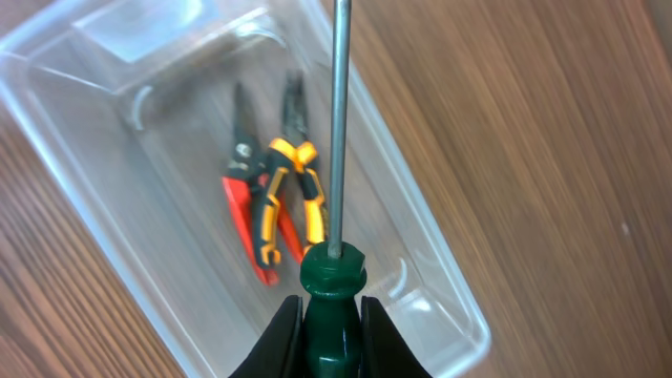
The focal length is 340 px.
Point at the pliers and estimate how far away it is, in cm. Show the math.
Location: (259, 169)
Edges: (225, 190), (316, 172)
Size in pixels = √((316 - 225)² + (190 - 172)²) = 93 px
Actual size ≈ 7.7 cm
Distance = focal length · actual size / size in pixels = 340 · 7.7 / 93 = 28.2 cm
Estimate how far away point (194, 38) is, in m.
0.29
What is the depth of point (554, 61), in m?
0.31
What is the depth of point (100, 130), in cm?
28.9
